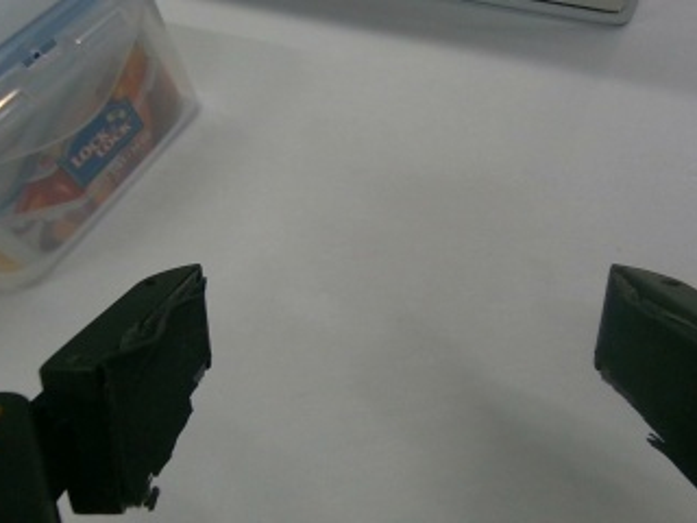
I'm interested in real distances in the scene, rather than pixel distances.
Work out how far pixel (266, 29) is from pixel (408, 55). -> 8.2 cm.
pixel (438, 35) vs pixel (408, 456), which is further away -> Pixel (438, 35).
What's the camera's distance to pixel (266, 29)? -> 26.0 cm.
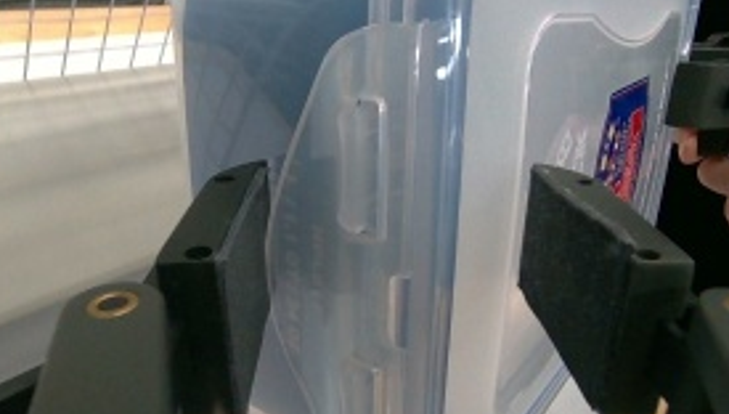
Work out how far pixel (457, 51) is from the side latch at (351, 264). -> 4.2 cm.
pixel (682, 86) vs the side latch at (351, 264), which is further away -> Pixel (682, 86).
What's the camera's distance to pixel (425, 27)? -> 9.0 cm.
